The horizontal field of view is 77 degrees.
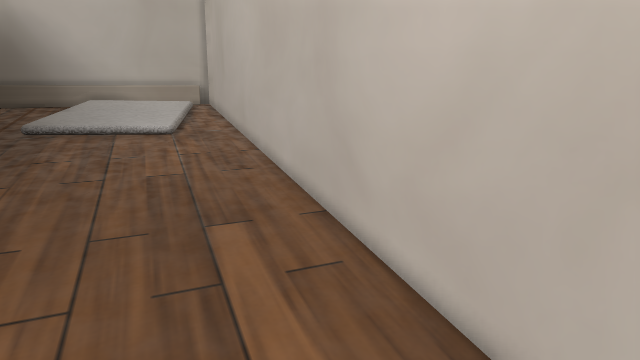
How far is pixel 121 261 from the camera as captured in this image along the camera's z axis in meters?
0.590

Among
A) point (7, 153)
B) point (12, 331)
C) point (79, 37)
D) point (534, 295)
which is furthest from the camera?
point (79, 37)

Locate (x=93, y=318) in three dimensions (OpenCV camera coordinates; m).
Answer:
(-0.264, 0.161, 0.467)

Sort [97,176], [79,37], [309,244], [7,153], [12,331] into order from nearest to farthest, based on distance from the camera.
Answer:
[12,331]
[309,244]
[97,176]
[7,153]
[79,37]

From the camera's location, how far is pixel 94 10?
1.836 metres

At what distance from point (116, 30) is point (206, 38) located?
0.412 meters

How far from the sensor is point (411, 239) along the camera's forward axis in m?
0.543

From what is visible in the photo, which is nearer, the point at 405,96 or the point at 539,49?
the point at 539,49

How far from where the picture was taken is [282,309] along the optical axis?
49.6 centimetres

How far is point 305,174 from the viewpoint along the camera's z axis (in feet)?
2.946

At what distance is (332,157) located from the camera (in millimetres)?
756

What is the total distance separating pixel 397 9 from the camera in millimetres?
525

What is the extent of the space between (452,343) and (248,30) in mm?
1095

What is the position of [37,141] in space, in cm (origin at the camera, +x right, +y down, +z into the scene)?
(-88.1, -12.0, 125.0)

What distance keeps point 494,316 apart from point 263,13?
952mm

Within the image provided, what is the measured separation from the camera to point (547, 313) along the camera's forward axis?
0.359m

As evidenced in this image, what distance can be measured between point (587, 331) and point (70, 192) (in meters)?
0.914

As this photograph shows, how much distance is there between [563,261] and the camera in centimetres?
34.1

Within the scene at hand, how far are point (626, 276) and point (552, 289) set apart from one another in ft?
0.217

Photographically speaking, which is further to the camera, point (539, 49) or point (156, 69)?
point (156, 69)

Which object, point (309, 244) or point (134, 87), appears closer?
point (309, 244)

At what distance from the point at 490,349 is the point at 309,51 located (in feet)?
2.032

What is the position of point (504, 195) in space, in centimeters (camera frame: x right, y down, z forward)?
(18.0, 1.5, 39.2)
